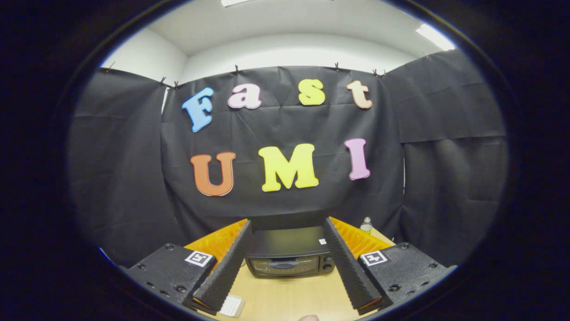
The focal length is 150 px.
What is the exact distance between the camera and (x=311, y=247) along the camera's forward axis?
0.469 metres

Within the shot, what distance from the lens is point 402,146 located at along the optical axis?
0.964 meters

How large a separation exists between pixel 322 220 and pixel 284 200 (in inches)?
11.96

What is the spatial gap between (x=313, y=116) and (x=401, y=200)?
1086 mm

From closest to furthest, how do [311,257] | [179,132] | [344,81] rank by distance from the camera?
1. [311,257]
2. [179,132]
3. [344,81]

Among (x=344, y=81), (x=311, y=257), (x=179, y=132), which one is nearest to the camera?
(x=311, y=257)

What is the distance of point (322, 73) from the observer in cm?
101.4

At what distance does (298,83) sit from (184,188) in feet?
3.884

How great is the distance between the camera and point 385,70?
1052 mm

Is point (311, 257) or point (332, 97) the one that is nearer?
point (311, 257)

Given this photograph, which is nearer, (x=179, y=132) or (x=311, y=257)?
(x=311, y=257)

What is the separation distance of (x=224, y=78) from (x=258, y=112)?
1.562ft

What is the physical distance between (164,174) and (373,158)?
1.494m

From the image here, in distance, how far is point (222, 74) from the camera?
3.019 ft

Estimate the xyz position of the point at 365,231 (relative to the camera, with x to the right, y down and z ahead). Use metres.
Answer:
(0.403, 0.406, 0.583)

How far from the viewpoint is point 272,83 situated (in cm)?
96.1

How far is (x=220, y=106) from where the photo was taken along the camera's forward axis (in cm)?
91.0

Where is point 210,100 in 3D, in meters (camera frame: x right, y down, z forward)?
(-0.551, -0.507, 0.903)

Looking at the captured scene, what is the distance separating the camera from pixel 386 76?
37.74 inches

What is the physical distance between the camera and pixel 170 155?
30.98 inches

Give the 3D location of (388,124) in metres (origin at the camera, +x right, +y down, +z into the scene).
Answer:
(0.849, -0.344, 0.973)

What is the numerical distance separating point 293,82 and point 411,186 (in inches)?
52.32
